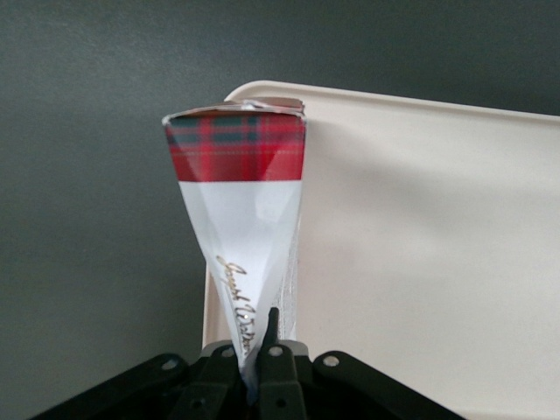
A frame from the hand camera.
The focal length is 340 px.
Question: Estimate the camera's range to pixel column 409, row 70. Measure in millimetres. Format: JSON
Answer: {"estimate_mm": 232}

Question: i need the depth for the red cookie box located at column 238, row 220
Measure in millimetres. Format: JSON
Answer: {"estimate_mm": 115}

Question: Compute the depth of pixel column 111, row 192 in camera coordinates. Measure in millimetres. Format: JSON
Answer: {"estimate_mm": 249}

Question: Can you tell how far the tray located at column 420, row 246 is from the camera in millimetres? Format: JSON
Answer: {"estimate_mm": 262}

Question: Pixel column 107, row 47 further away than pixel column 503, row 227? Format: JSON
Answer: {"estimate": false}

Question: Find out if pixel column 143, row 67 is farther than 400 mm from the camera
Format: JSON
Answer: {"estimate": false}

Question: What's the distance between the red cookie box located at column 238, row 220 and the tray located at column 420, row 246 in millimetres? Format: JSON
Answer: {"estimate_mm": 192}

